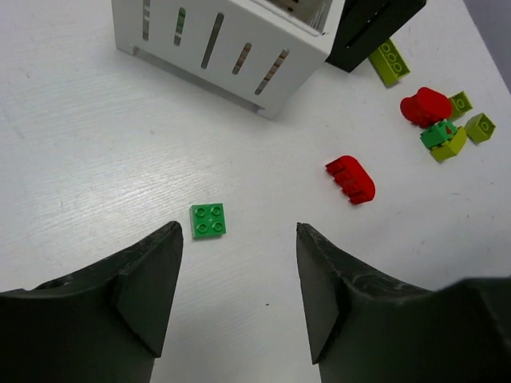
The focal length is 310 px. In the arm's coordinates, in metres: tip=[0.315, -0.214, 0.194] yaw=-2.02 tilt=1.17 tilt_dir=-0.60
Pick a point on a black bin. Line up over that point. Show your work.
Black bin: at (375, 28)
Where the gripper would land: (183, 255)
Error right in the image: about 0.190 m
Error up in the image: about 0.256 m
Image right, in the arm's axes = (cos(yaw), sin(yaw)) = (cos(-2.02), sin(-2.02)) = (-0.434, -0.901)
Image up, in the arm's axes = (-sin(yaw), cos(yaw)) = (0.901, -0.434)
Move = error right * image right + error up * image up = 0.190 * (-0.434, -0.901) + 0.256 * (0.901, -0.434) = (0.148, -0.282) m
Goal = tip + move = (0.315, -0.214) + (0.148, -0.282) = (0.463, -0.496) m
Distance to move = sqrt(0.148^2 + (-0.282)^2) = 0.318 m
Lined up before moving (within 0.02 m)? 0.318 >= 0.02, so no
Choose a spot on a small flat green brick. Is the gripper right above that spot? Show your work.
Small flat green brick: at (208, 221)
Where the gripper would land: (183, 255)
Error right in the image: about 0.021 m
Error up in the image: about 0.032 m
Image right, in the arm's axes = (cos(yaw), sin(yaw)) = (cos(-2.02), sin(-2.02)) = (-0.434, -0.901)
Image up, in the arm's axes = (-sin(yaw), cos(yaw)) = (0.901, -0.434)
Move = error right * image right + error up * image up = 0.021 * (-0.434, -0.901) + 0.032 * (0.901, -0.434) = (0.020, -0.033) m
Goal = tip + move = (0.315, -0.214) + (0.020, -0.033) = (0.335, -0.247) m
Distance to move = sqrt(0.020^2 + (-0.033)^2) = 0.039 m
Lined up (within 0.02 m)? 0.039 >= 0.02, so no
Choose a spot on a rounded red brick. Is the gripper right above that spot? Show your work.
Rounded red brick: at (351, 179)
Where the gripper would land: (183, 255)
Error right in the image: about 0.186 m
Error up in the image: about 0.091 m
Image right, in the arm's axes = (cos(yaw), sin(yaw)) = (cos(-2.02), sin(-2.02)) = (-0.434, -0.901)
Image up, in the arm's axes = (-sin(yaw), cos(yaw)) = (0.901, -0.434)
Move = error right * image right + error up * image up = 0.186 * (-0.434, -0.901) + 0.091 * (0.901, -0.434) = (0.001, -0.207) m
Goal = tip + move = (0.315, -0.214) + (0.001, -0.207) = (0.316, -0.421) m
Distance to move = sqrt(0.001^2 + (-0.207)^2) = 0.207 m
Lined up (within 0.02 m)? 0.207 >= 0.02, so no
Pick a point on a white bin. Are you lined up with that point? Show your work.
White bin: at (215, 40)
Where the gripper would land: (183, 255)
Error right in the image: about 0.004 m
Error up in the image: about 0.186 m
Image right, in the arm's axes = (cos(yaw), sin(yaw)) = (cos(-2.02), sin(-2.02)) = (-0.434, -0.901)
Image up, in the arm's axes = (-sin(yaw), cos(yaw)) = (0.901, -0.434)
Move = error right * image right + error up * image up = 0.004 * (-0.434, -0.901) + 0.186 * (0.901, -0.434) = (0.166, -0.084) m
Goal = tip + move = (0.315, -0.214) + (0.166, -0.084) = (0.481, -0.298) m
Distance to move = sqrt(0.166^2 + (-0.084)^2) = 0.186 m
Lined up (within 0.02 m)? 0.186 >= 0.02, so no
